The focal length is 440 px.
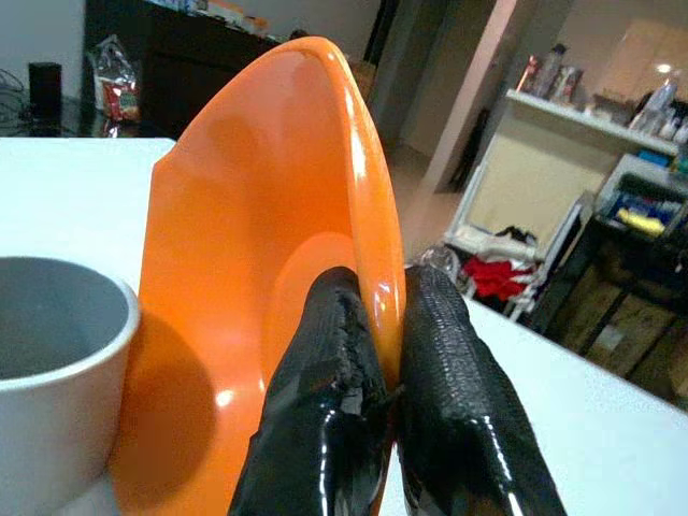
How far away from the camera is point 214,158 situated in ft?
0.595

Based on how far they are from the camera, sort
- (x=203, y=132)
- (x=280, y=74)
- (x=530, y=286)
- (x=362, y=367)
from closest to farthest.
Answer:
(x=362, y=367) → (x=280, y=74) → (x=203, y=132) → (x=530, y=286)

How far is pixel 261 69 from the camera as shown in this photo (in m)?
0.130

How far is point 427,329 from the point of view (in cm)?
6.7

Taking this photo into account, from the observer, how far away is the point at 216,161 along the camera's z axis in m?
0.182

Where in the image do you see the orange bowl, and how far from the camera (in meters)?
[270,247], 0.191 meters

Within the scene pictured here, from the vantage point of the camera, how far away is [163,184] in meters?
0.199

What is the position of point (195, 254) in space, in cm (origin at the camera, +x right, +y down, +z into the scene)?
(-6.9, -0.1, 20.6)

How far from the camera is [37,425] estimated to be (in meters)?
0.154

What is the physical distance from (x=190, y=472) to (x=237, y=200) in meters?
0.119

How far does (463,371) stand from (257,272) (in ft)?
0.489

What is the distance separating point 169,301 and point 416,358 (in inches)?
6.88

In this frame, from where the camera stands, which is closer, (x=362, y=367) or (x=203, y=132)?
(x=362, y=367)

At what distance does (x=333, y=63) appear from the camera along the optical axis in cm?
9.7

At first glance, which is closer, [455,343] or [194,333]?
[455,343]

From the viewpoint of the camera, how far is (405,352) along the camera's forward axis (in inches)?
2.67

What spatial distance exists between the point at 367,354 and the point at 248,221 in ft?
0.455

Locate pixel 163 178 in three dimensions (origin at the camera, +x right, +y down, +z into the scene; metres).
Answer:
(-0.080, -0.035, 0.197)
